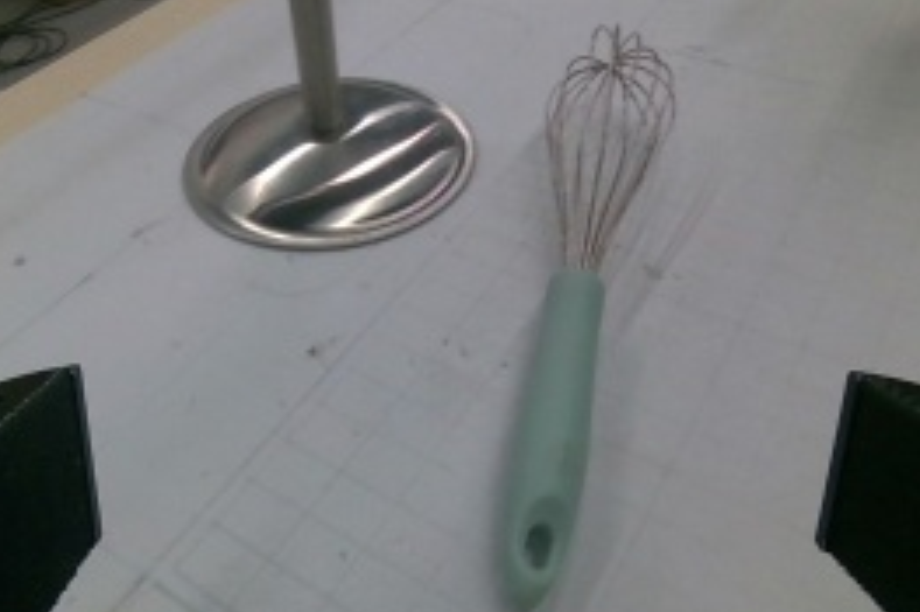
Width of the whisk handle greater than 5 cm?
No.
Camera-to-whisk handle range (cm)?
25 cm.
